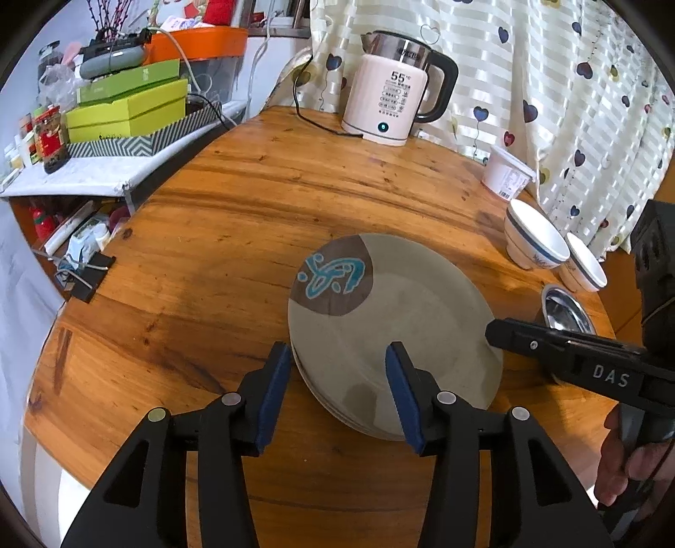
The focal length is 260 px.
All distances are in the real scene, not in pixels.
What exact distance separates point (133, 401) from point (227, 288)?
107 mm

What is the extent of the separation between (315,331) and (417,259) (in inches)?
4.18

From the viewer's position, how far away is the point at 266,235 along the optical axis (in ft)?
0.730

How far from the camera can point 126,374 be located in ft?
0.392

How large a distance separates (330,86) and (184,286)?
1.963 feet

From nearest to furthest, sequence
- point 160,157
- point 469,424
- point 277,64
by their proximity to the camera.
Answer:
point 469,424
point 160,157
point 277,64

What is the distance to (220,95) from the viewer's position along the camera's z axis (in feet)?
1.574

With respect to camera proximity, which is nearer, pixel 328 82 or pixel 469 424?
pixel 469 424

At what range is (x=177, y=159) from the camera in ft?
1.165

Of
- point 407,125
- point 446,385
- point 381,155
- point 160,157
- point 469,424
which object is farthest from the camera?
point 407,125

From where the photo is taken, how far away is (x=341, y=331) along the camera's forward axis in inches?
5.80

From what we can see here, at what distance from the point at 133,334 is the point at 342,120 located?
0.538 m

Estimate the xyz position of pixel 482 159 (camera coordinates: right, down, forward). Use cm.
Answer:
(44.5, -37.2, 63.1)

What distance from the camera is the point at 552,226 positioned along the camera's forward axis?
0.281 metres

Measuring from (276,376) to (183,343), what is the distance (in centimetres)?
9.3

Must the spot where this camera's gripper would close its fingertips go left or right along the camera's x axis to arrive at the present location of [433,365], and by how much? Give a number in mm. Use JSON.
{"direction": "right", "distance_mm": 62}

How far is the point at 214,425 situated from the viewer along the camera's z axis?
0.063 metres

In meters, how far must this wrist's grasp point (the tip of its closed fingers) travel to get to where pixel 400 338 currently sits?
0.051

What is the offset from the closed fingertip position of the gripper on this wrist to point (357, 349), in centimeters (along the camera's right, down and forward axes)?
(1.3, 0.3, 1.4)

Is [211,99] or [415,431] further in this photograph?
[211,99]

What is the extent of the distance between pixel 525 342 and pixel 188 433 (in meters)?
0.173

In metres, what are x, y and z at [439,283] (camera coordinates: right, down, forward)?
(0.081, 0.000, 0.190)

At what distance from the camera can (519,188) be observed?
0.416 meters

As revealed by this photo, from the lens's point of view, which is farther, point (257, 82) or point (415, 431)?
point (257, 82)

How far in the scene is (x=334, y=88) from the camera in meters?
0.508

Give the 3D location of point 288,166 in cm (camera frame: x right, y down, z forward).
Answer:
(-6.2, -15.3, 31.3)

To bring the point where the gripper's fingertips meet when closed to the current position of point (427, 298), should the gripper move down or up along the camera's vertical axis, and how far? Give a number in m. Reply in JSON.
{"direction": "up", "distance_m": 0.023}
